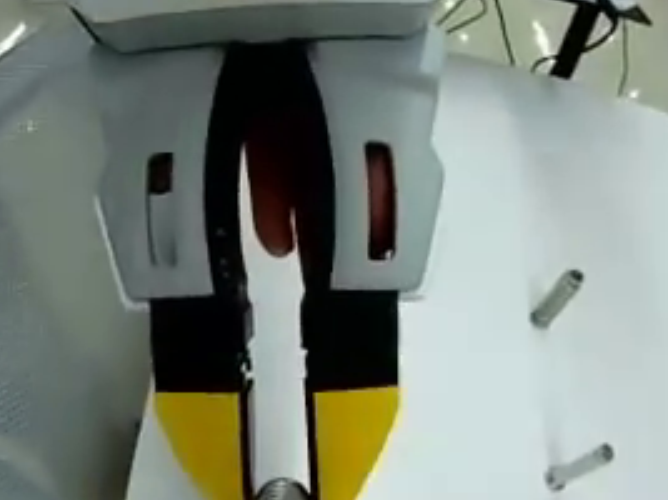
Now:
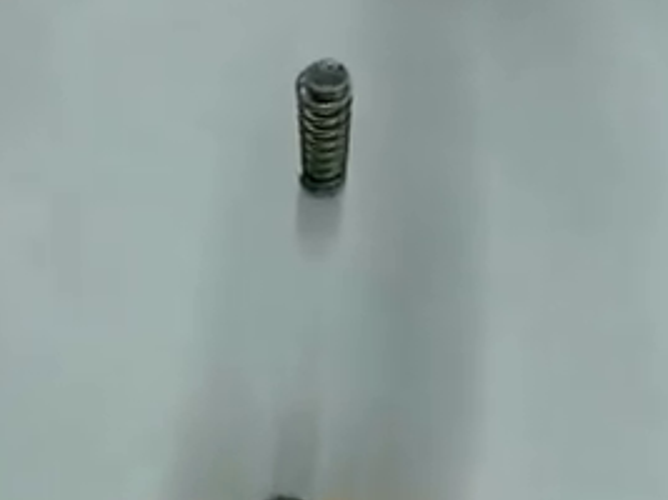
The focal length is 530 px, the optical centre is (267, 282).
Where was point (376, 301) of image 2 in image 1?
[570, 379]
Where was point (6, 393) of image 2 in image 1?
[402, 435]
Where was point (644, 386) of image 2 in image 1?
out of view
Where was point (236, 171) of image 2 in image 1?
[499, 315]
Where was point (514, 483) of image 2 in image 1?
[635, 458]
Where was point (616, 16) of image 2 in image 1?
[647, 221]
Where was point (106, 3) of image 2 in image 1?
hidden
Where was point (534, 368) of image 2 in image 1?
[634, 406]
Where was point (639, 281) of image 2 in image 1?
out of view
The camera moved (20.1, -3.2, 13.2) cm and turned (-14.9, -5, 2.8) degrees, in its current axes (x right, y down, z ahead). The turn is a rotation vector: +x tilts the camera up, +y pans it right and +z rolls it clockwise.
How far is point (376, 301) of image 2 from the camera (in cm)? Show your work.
In image 1: (570, 379)
Lens distortion: too large to triangulate
Estimated depth ≈ 17.3 cm
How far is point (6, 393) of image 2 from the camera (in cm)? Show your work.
In image 1: (402, 435)
Lens distortion: too large to triangulate
Estimated depth ≈ 17.0 cm
